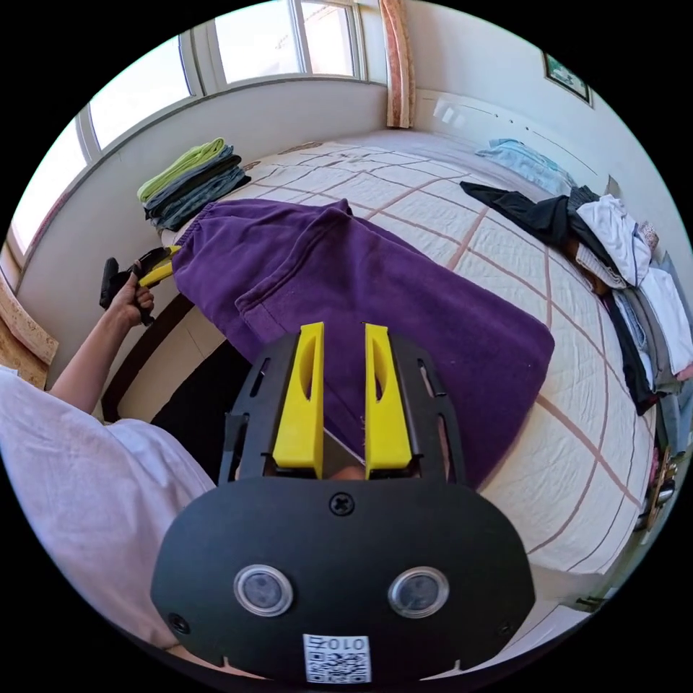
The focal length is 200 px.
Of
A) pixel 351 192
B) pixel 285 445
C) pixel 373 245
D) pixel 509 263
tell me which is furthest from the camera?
pixel 351 192

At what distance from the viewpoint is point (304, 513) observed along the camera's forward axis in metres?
0.04

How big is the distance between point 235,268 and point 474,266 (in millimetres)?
345

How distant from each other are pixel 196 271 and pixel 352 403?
0.33m

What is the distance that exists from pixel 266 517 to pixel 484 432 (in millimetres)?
162

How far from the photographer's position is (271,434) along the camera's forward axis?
0.07 m

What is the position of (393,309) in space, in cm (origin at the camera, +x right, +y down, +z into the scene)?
(4.2, -4.2, 18.5)

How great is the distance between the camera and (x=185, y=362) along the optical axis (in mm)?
863

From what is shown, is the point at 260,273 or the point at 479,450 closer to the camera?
the point at 479,450

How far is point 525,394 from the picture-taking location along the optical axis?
12.7 cm

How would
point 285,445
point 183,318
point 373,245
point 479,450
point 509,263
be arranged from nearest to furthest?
point 285,445 < point 479,450 < point 373,245 < point 509,263 < point 183,318

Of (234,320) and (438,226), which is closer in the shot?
(234,320)

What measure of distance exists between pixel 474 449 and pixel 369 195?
470 mm

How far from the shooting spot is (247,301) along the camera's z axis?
8.28 inches

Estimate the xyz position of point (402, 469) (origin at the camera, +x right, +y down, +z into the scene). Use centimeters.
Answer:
(1.8, 3.9, 6.0)

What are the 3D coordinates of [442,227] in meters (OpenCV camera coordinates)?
(0.166, -0.222, 0.291)

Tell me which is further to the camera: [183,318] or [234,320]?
[183,318]

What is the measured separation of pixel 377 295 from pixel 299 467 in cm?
16.8

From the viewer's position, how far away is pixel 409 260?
18.6 centimetres

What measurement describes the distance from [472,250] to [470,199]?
0.832ft

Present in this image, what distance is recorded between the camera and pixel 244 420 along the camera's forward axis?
0.07 metres

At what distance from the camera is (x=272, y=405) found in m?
0.07

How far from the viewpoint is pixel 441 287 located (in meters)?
0.17
